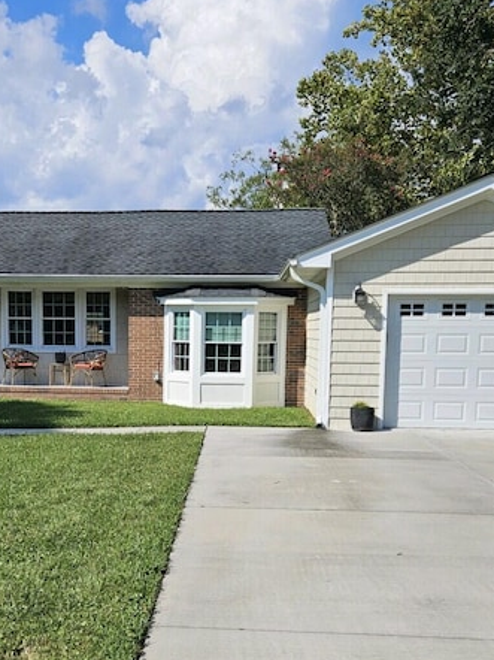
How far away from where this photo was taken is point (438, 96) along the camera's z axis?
28.4 meters

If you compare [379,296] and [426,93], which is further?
[426,93]

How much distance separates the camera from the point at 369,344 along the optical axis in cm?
1404

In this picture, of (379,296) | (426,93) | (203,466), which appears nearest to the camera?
(203,466)

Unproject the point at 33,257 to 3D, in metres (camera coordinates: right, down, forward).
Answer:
(-5.02, -1.70, 18.65)

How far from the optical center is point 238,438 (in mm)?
12464

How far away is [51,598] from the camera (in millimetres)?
4873

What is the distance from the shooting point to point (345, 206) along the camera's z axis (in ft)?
113

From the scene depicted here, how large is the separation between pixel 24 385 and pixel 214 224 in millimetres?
6481

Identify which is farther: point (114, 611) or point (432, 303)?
point (432, 303)

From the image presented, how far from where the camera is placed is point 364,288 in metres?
14.0

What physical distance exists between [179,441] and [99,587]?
673 cm

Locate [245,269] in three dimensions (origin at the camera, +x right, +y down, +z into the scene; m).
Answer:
(-0.05, -1.29, 17.70)

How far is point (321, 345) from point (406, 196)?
2111 cm

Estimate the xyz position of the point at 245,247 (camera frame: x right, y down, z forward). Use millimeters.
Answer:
(-62, -1920, 19191)

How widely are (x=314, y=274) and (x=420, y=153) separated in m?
19.3

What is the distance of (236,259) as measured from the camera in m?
18.3

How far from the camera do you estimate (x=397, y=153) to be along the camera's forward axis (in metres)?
32.7

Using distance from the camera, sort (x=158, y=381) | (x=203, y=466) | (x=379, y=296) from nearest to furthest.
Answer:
1. (x=203, y=466)
2. (x=379, y=296)
3. (x=158, y=381)

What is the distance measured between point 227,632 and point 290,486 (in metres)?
4.33

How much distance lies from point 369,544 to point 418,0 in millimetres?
26894

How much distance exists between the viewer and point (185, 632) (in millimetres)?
4579

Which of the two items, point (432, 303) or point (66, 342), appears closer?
point (432, 303)
